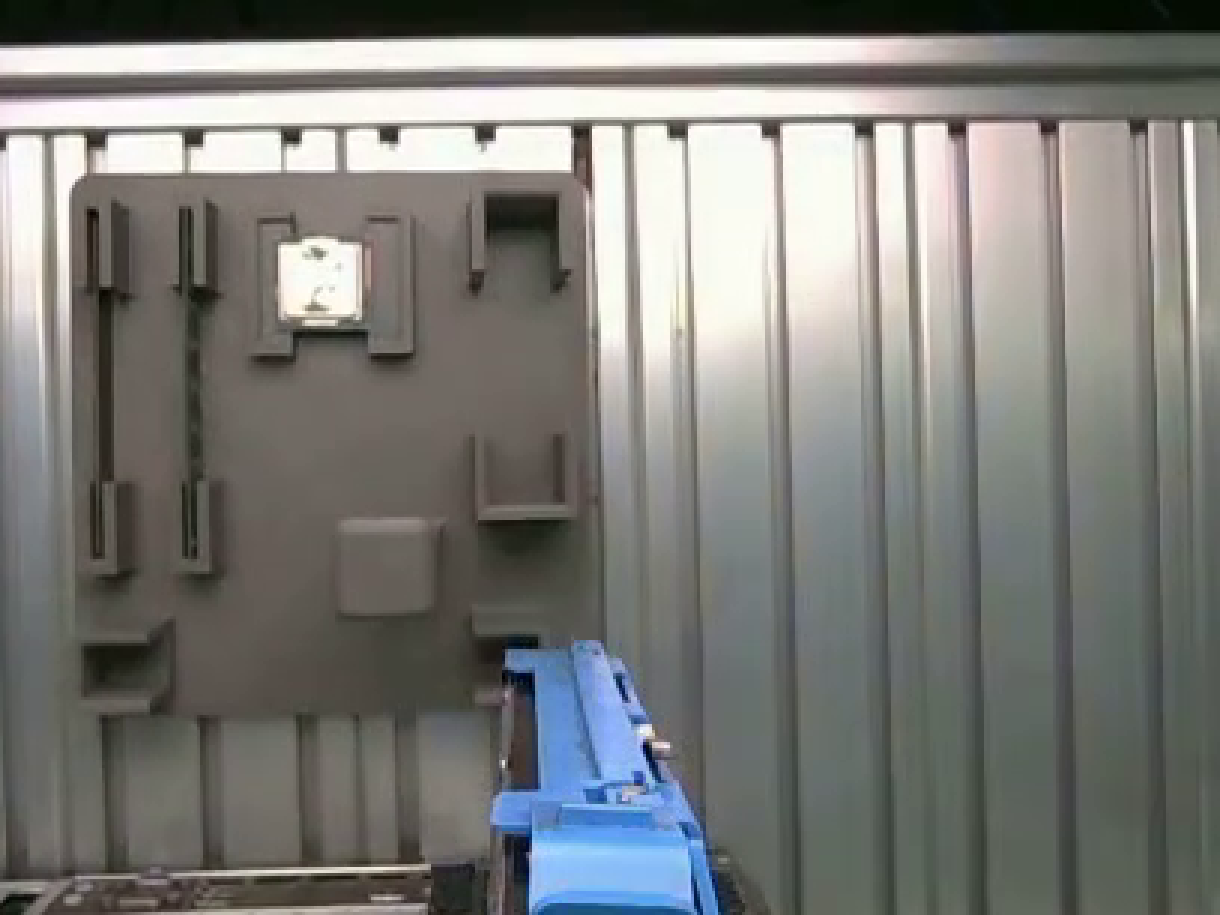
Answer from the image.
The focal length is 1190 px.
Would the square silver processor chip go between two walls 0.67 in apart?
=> No.
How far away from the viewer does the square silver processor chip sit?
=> 18.3 in.
